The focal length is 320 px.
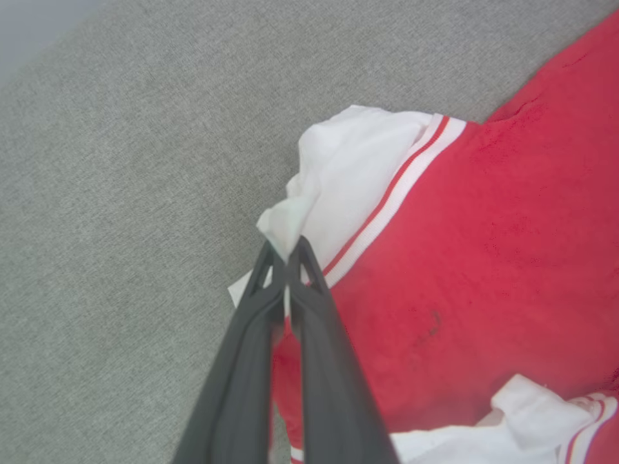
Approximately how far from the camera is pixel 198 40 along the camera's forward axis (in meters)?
0.20

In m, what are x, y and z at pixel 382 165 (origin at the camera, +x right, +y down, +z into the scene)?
(0.042, -0.038, 0.179)

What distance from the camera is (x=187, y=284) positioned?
0.18m

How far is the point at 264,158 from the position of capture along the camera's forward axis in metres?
0.18

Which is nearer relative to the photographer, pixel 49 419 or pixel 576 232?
pixel 49 419

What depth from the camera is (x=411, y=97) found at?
191 mm

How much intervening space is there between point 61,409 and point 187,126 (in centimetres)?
17.9

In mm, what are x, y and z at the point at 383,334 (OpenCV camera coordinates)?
(42, 58, 180)

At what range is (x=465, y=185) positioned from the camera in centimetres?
18.8

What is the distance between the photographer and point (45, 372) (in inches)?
6.78

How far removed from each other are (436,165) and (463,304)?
84mm

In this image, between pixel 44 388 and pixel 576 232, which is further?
pixel 576 232

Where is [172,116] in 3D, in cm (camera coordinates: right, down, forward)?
(-8.4, -7.1, 18.8)

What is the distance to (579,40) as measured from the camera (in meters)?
0.20

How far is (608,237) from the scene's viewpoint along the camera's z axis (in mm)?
194

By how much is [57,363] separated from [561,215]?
311 mm

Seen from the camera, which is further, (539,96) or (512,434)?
(539,96)

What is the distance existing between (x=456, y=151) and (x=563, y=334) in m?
0.13

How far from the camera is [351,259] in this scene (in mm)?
183

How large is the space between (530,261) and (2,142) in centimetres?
34.0
